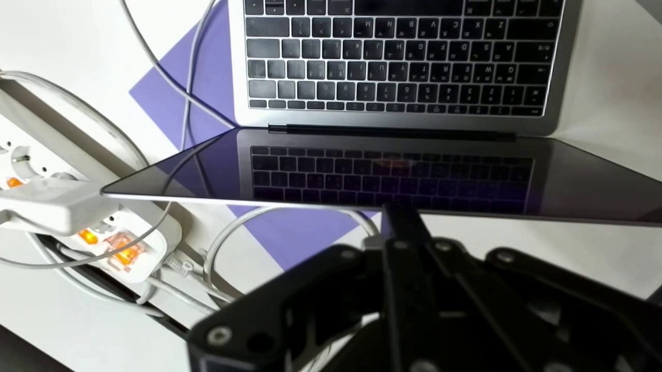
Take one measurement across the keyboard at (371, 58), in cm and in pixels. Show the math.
Physical span: about 27.6 cm
Edge pixels: (246, 58), (553, 58)
Span in pixels = 553 - 246 = 307 px
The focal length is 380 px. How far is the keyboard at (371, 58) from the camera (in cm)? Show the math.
Depth = focal length * physical span / span in pixels = 380 * 27.6 / 307 = 34.2 cm
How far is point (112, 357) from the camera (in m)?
0.508
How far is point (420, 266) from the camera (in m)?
0.111
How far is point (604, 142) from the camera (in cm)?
35.8
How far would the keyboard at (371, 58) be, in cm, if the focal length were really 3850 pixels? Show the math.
Depth = focal length * physical span / span in pixels = 3850 * 27.6 / 307 = 346.1 cm
